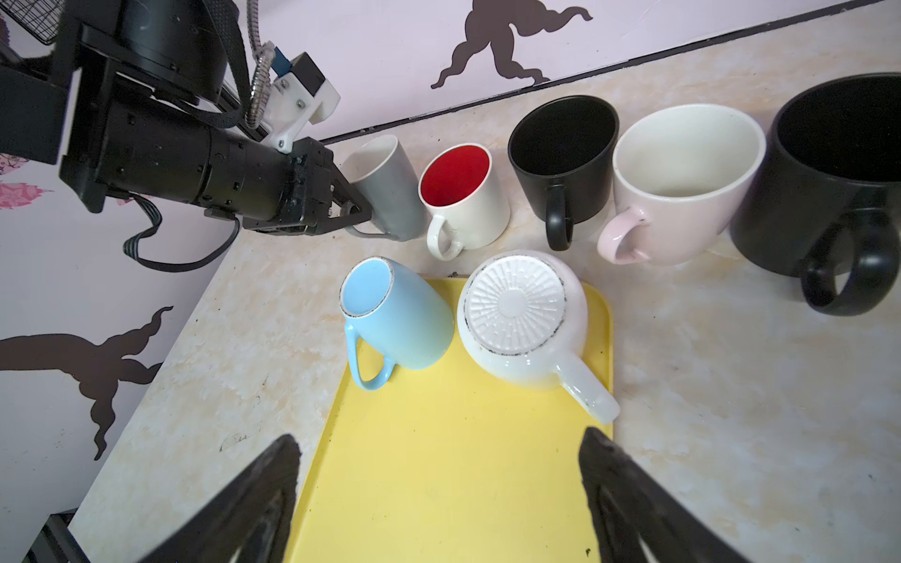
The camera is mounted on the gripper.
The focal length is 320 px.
In this image, should the gripper shift left or right to widen the gap between itself and the blue mug near (395, 311)?

right

Which should be considered closer to the gripper's fingertips, the white mug near (446, 180) or the yellow tray near (446, 475)?

the yellow tray

If the black mug near (561, 143) were picked up and set down at the blue mug near (395, 311), which way would it have moved across the image: left or right?

left

Considering only vertical motion in the image, which direction moves the gripper toward the black mug near (561, 143)?

up

